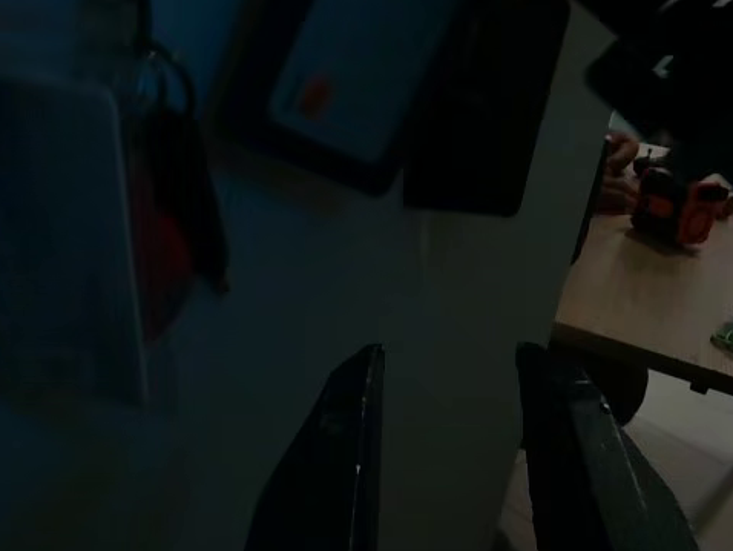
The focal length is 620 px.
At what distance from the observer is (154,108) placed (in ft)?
0.598

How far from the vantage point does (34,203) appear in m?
0.156

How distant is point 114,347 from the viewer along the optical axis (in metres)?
0.173

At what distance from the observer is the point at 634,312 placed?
60.3 cm

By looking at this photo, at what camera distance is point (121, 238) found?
6.23 inches

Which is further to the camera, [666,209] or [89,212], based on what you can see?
[666,209]

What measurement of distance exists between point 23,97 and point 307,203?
0.404 feet

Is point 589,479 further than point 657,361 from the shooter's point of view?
No

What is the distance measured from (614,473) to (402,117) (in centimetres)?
18.4

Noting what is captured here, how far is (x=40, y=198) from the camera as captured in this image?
0.156 m

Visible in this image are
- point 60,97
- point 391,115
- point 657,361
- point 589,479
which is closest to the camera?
point 589,479

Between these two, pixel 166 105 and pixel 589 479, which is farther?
pixel 166 105

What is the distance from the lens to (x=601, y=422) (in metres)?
0.080

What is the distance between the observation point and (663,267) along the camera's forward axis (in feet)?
2.393

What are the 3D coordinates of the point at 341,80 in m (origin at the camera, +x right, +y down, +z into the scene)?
(-0.009, -0.068, 0.217)

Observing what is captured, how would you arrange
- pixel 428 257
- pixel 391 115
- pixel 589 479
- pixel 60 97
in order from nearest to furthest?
1. pixel 589 479
2. pixel 60 97
3. pixel 391 115
4. pixel 428 257

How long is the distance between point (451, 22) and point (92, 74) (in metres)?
0.122

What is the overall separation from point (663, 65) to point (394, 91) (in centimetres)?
9.2

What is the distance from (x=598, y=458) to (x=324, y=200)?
201 mm

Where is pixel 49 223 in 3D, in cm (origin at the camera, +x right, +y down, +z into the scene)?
(-8.0, -1.3, 15.9)

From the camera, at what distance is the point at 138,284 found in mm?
168

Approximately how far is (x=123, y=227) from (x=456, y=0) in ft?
0.456

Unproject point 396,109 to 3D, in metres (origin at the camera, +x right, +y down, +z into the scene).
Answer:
(0.012, -0.062, 0.232)
